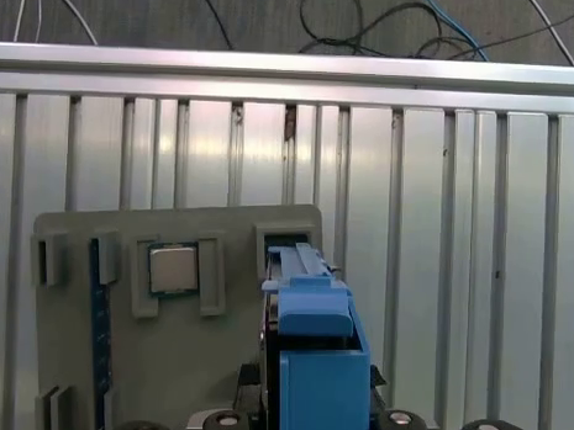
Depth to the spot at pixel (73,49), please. Its depth is about 35.2cm.
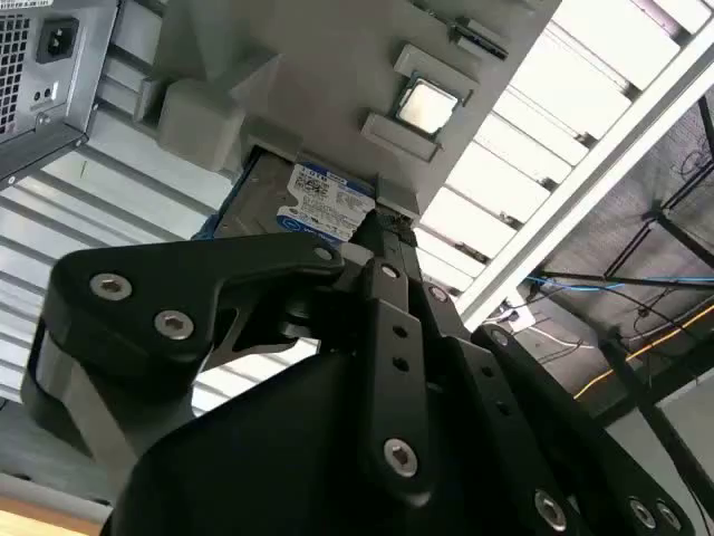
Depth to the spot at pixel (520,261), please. Its depth is about 38.0cm.
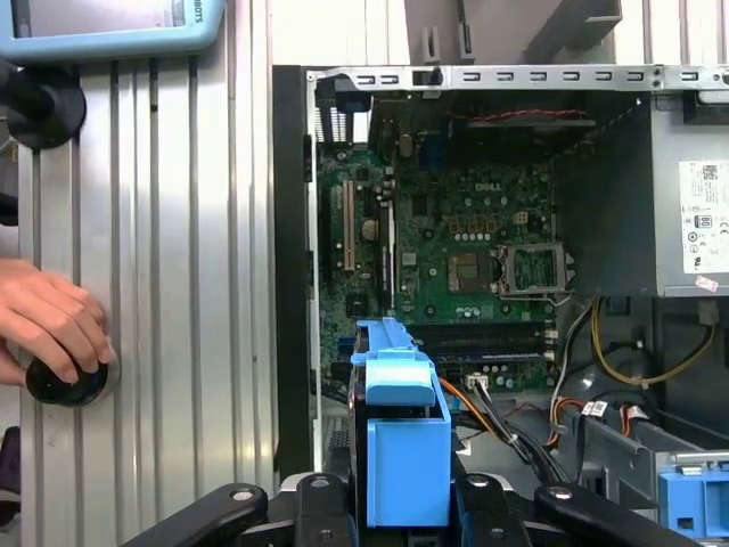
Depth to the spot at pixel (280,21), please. Its depth is about 46.7cm.
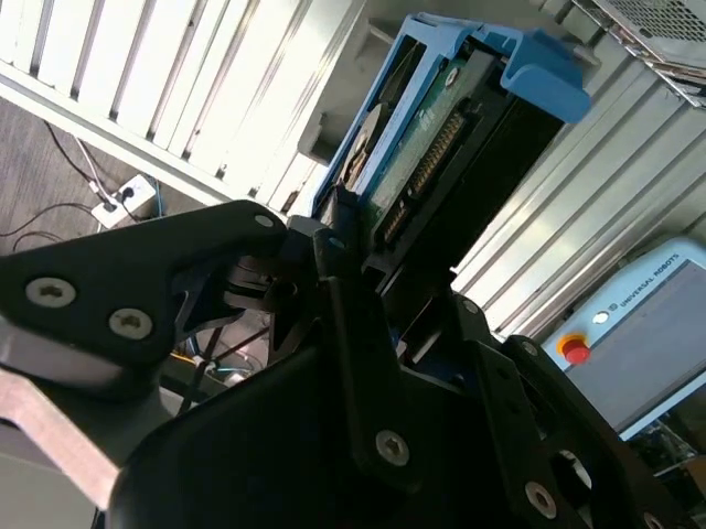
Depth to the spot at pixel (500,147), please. Its depth is about 10.3cm.
